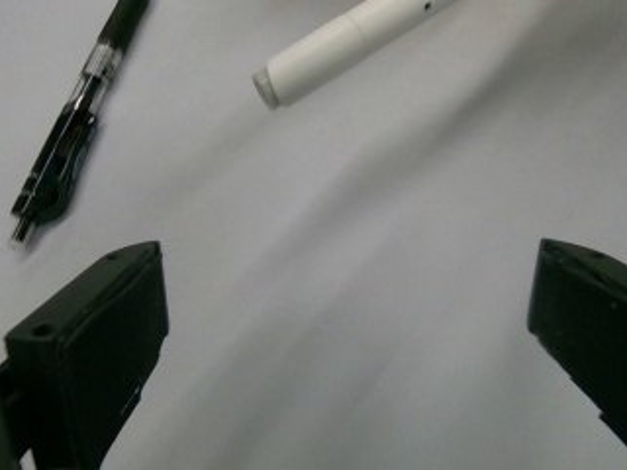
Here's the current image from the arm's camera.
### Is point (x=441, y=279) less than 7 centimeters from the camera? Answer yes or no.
No.

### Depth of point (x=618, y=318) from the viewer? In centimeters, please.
Roughly 7.0 centimeters.

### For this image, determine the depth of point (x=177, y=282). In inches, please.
Around 5.9 inches.

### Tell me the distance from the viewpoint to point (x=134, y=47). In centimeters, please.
Estimated at 19.5 centimeters.

